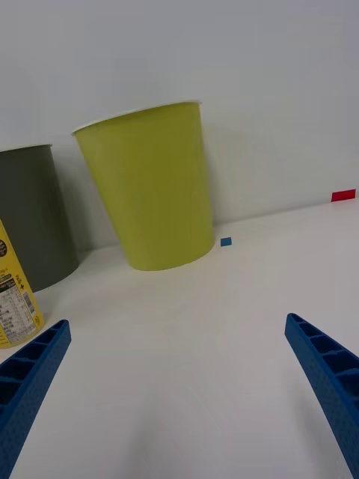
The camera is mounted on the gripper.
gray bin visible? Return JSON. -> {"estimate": true}
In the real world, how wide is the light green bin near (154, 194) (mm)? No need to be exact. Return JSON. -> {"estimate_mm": 173}
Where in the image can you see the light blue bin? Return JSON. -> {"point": null}
